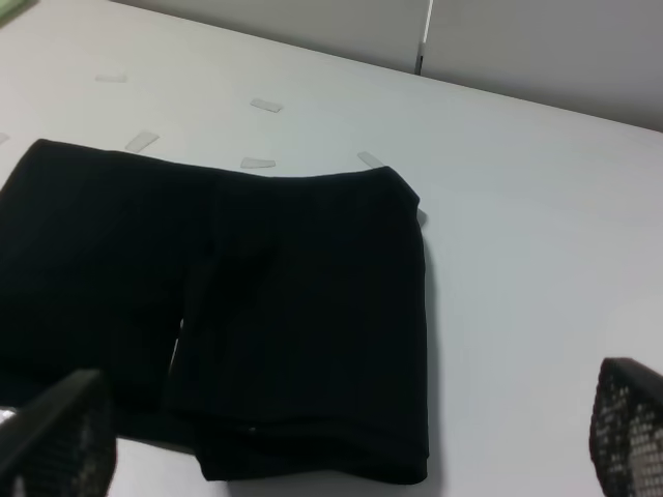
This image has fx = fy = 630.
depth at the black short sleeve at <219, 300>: 411mm
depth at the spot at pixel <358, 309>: 419mm
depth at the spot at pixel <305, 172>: 559mm
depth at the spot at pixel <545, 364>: 443mm
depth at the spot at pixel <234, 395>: 367mm
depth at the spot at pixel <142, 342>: 396mm
